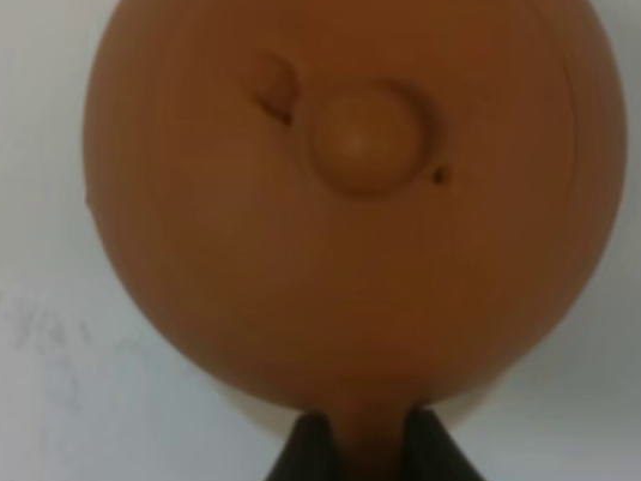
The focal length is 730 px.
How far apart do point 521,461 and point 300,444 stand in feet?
0.48

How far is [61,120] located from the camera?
0.907 ft

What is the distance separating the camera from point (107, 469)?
0.24 metres

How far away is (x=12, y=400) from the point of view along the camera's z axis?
255 millimetres

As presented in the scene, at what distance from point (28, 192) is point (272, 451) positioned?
0.13 meters

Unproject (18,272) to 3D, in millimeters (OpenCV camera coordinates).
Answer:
(-108, 12, 265)

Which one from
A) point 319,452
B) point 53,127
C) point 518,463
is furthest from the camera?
point 53,127

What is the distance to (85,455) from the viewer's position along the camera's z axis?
247 mm

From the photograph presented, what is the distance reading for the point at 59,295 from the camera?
0.26m

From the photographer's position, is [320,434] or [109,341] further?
[109,341]

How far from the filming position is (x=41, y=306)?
0.857 feet

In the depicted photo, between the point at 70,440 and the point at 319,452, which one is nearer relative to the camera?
the point at 319,452

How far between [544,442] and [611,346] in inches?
1.47

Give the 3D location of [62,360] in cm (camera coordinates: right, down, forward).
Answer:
(-8.9, 4.2, 25.6)

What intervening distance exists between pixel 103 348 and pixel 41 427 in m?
0.03

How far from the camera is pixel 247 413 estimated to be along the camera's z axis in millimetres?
242

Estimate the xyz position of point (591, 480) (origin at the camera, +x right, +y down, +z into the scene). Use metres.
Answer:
(0.083, 0.074, 0.223)

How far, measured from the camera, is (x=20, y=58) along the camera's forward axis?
285mm

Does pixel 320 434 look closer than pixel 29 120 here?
Yes

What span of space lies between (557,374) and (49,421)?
170 millimetres

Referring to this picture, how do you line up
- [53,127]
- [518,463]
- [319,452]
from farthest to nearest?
[53,127], [518,463], [319,452]

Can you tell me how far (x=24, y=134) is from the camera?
277 millimetres

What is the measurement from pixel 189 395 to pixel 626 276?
14.9 cm
